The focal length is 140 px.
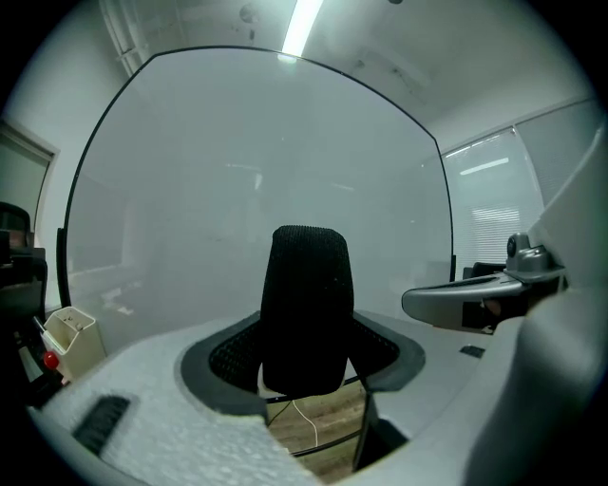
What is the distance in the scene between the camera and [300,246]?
0.101 metres

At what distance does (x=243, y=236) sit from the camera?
204 millimetres

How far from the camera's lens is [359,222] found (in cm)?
26.3

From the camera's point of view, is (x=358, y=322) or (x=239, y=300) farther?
(x=239, y=300)

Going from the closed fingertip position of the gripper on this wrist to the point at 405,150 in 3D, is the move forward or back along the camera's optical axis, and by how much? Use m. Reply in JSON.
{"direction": "forward", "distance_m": 0.238}

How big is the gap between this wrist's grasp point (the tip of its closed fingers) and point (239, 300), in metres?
0.140

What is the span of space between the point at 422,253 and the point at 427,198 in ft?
0.628

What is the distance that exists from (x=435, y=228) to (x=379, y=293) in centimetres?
34.2

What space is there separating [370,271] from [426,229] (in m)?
0.270

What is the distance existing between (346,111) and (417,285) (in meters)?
0.499

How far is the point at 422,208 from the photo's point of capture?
1.160ft

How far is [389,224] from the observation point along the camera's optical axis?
29.4 cm

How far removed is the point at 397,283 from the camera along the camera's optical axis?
0.297 meters

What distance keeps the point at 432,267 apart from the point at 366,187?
0.356 meters

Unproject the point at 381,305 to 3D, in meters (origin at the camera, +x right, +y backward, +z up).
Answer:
(0.168, -0.277, -0.138)

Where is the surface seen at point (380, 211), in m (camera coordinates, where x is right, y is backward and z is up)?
(0.164, -0.284, 0.068)

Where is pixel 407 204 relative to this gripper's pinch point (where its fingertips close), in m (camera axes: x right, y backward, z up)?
(0.262, -0.214, 0.153)

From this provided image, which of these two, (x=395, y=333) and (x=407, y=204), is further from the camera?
(x=407, y=204)

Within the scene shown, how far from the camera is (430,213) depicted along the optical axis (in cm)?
37.5

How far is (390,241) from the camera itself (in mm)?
292

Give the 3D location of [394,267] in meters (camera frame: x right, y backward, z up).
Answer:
(0.206, -0.294, -0.057)

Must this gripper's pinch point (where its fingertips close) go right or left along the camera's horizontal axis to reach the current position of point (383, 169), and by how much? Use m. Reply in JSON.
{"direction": "right", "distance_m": 0.182}

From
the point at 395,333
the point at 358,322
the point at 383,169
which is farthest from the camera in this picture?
the point at 383,169

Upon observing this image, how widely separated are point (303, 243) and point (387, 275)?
10.52 inches

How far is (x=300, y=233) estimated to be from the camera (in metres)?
0.103

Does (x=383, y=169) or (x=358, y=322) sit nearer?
(x=358, y=322)

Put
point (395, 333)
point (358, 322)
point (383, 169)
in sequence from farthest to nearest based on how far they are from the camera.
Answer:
point (383, 169) → point (358, 322) → point (395, 333)
